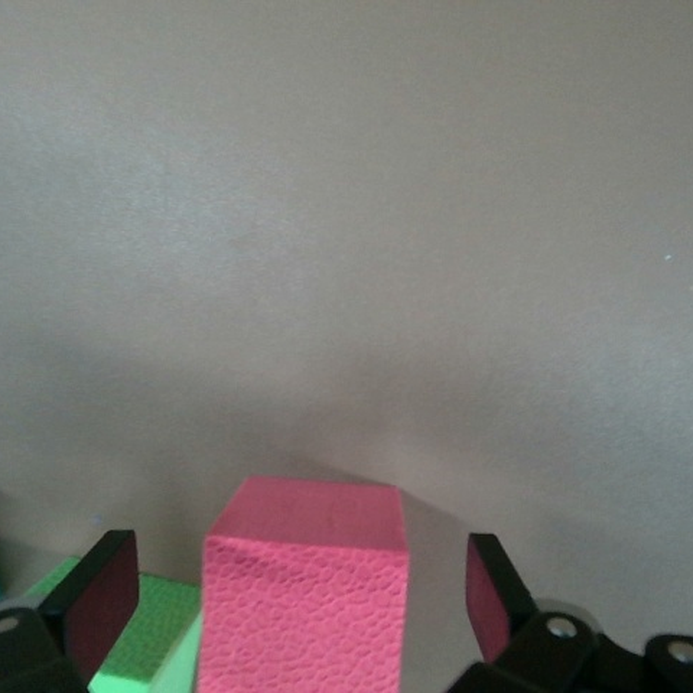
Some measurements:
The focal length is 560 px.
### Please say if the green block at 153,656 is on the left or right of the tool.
Left!

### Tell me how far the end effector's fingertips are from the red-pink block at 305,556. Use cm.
roughly 0.5 cm

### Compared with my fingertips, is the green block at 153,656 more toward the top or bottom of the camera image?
Bottom.

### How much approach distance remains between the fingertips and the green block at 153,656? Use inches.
0.7 in forward.

